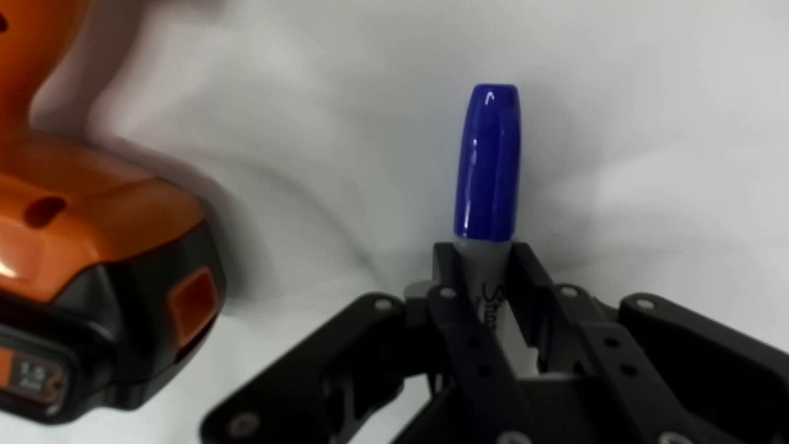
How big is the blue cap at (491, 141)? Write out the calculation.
Actual size: about 4.9 cm
Edge pixels: (483, 239), (496, 84)
Size in the image = sqrt((496 - 483)^2 + (239 - 84)^2) = 156 px
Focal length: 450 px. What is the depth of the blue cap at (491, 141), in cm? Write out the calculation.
Depth = focal length * actual size / size in the image = 450 * 4.9 / 156 = 14.1 cm
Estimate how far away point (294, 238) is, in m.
0.173
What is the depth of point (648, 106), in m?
0.151
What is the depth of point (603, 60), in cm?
14.8
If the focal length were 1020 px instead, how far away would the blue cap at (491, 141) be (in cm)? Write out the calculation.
Depth = focal length * actual size / size in the image = 1020 * 4.9 / 156 = 32.0 cm
